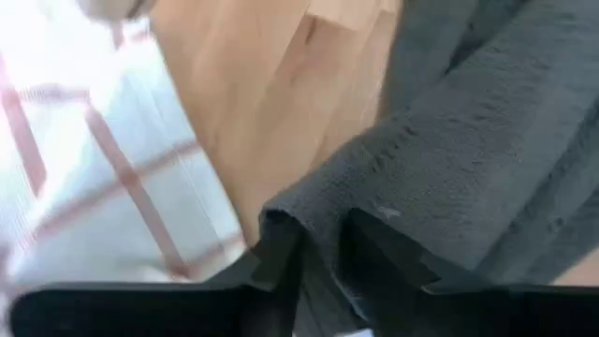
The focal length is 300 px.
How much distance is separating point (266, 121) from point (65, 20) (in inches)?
4.37

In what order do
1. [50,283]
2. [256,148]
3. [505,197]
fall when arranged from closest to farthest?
[50,283] → [505,197] → [256,148]

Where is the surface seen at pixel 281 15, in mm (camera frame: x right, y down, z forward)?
(-13, -98, 190)

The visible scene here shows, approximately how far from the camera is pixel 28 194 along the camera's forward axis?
0.12 m

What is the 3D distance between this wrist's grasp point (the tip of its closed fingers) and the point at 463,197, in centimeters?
6.2

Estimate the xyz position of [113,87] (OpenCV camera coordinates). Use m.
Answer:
(-0.084, -0.038, 0.135)

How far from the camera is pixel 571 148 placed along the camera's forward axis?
0.15 meters

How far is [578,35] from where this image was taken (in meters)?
0.16

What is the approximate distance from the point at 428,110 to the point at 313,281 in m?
0.09

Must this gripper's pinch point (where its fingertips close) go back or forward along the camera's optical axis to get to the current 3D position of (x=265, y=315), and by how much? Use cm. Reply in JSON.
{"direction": "back", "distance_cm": 6.6}

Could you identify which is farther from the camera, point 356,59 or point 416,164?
point 356,59

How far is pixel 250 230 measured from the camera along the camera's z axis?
0.17 metres

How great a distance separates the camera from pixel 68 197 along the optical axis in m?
0.12

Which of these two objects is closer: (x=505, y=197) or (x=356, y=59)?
(x=505, y=197)

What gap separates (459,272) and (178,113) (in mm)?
140

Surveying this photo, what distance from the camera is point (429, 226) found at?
120 mm

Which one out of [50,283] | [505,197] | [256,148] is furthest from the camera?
[256,148]

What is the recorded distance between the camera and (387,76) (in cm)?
17.9

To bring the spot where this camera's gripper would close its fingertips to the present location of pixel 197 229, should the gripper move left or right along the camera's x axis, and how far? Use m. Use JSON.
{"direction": "left", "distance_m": 0.064}

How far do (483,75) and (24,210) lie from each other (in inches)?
8.20

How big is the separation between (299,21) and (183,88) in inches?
3.24

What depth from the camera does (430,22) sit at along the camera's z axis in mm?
181

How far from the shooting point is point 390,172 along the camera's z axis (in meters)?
0.12

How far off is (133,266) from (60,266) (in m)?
0.03

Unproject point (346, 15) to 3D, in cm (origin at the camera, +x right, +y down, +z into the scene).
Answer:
(2.8, -9.7, 18.8)

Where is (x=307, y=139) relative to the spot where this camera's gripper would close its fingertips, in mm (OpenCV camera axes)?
(-7, -37, 65)
